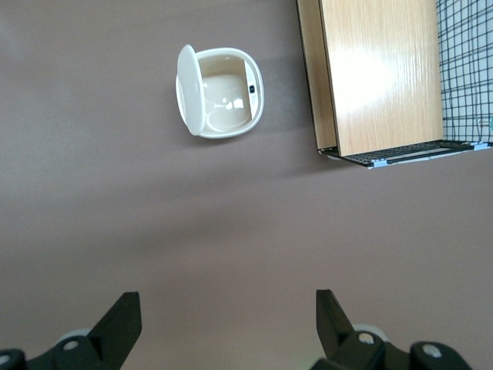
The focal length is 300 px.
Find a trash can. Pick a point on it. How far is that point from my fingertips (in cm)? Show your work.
Where the fingertips would meet: pixel (231, 287), depth ≈ 15.5 cm
Trash can: pixel (220, 92), depth ≈ 57.0 cm
Ahead = object depth - fingertip depth = 57.0 - 15.5 = 41.5 cm
Right of the fingertips ≈ -4.6 cm
Down from the fingertips ≈ -23.2 cm
Distance = √(ahead² + right² + down²) = √(41.5² + (-4.6)² + (-23.2)²) = 47.8 cm
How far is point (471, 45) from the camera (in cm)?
36.0
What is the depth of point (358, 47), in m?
0.41
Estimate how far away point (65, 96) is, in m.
0.58
